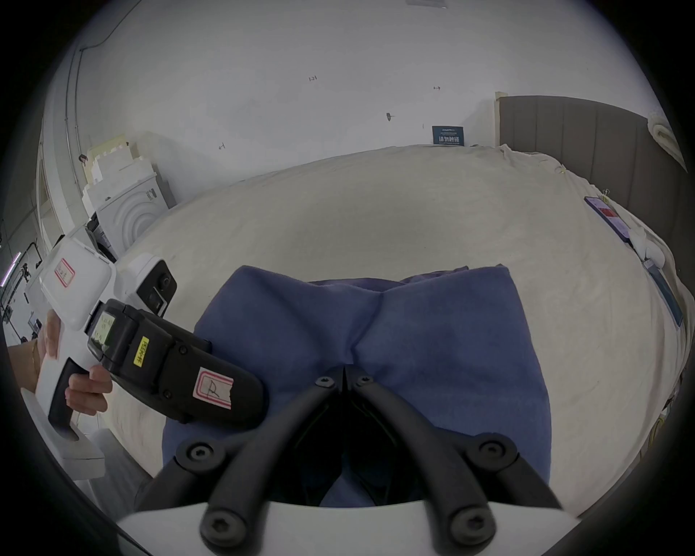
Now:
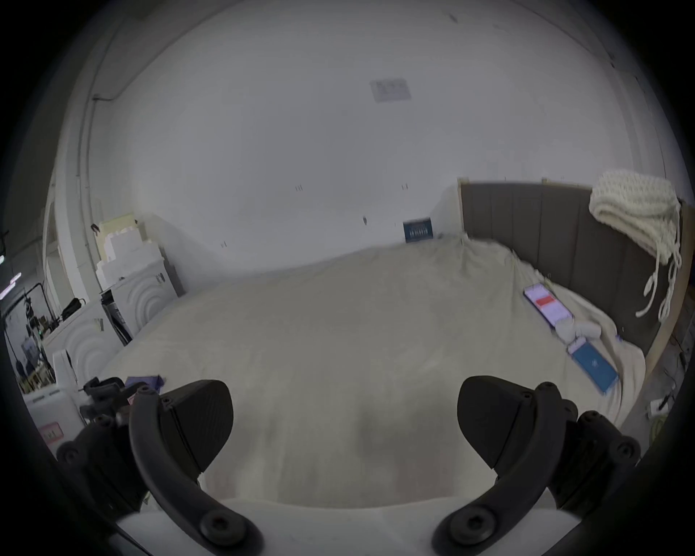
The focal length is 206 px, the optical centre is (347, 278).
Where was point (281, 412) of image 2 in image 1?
hidden
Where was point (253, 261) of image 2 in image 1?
[255, 163]
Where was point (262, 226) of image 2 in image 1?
[267, 121]
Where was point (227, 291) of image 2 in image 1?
[222, 192]
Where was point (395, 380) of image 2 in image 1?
[473, 241]
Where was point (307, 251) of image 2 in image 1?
[319, 148]
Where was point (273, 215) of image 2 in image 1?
[280, 110]
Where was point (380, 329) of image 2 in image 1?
[428, 191]
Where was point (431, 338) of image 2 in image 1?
[503, 205]
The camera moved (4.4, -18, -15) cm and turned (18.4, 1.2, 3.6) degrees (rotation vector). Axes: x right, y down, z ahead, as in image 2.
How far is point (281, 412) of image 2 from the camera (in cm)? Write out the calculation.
Same point in image 1: hidden, so can't triangulate
Depth by eye ≈ 33.4 cm
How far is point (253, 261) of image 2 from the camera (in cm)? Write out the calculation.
Same point in image 1: (255, 163)
Lens distortion: too large to triangulate
Depth by eye ≈ 131.8 cm
